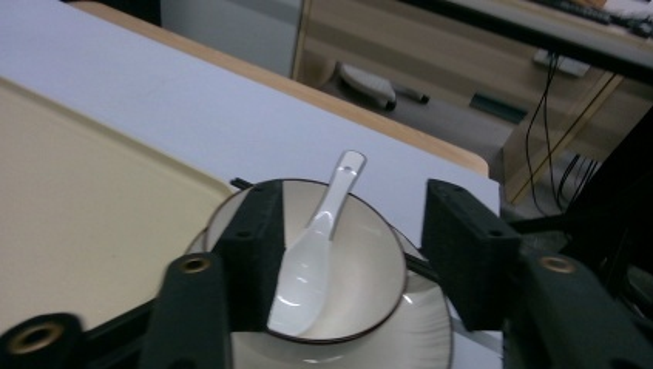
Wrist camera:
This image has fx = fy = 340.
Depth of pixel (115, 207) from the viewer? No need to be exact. 26 cm
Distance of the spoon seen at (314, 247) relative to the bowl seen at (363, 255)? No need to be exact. 3 cm
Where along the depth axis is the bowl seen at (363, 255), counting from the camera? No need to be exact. 21 cm
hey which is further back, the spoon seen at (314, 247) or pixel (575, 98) Pixel (575, 98)
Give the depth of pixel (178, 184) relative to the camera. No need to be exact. 30 cm
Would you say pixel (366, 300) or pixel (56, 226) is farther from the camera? Pixel (56, 226)
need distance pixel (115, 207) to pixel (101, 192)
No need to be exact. 2 cm
